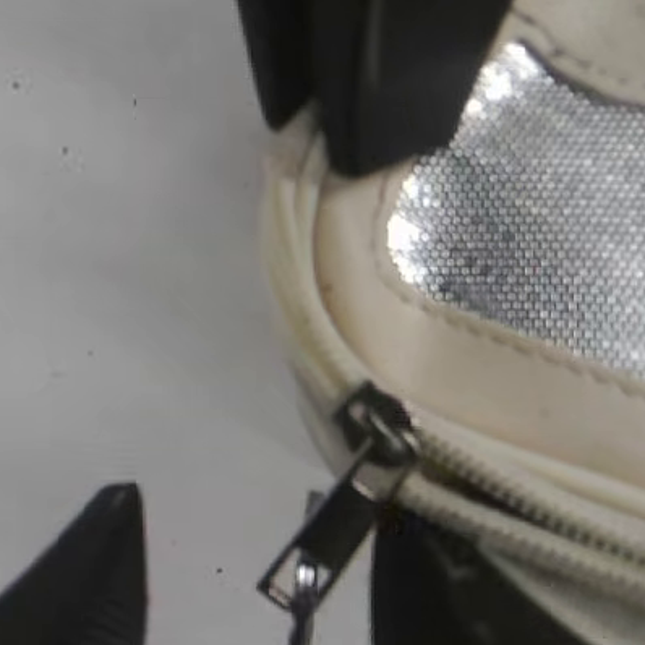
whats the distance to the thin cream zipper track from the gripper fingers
I estimate 50 mm.
